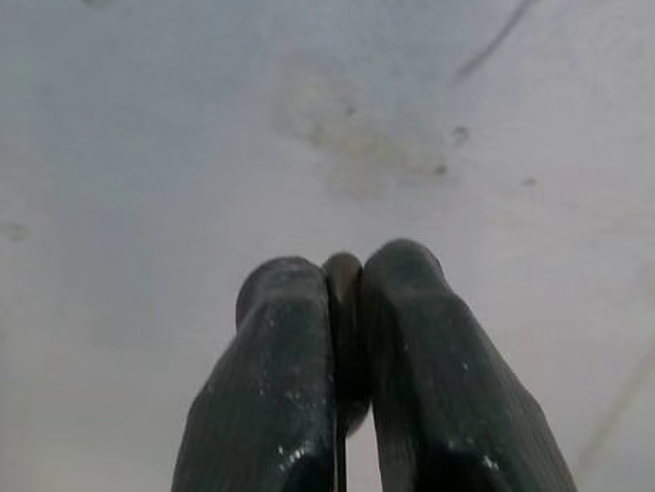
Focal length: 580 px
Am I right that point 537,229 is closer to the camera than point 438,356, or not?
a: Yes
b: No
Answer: b
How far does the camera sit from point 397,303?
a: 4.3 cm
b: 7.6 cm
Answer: b
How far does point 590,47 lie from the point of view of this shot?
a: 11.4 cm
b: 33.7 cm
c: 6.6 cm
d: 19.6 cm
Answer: b
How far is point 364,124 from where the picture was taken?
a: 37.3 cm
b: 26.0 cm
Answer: a
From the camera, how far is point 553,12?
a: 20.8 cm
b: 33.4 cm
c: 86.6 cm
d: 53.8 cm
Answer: b
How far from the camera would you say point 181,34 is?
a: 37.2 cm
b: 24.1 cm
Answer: a
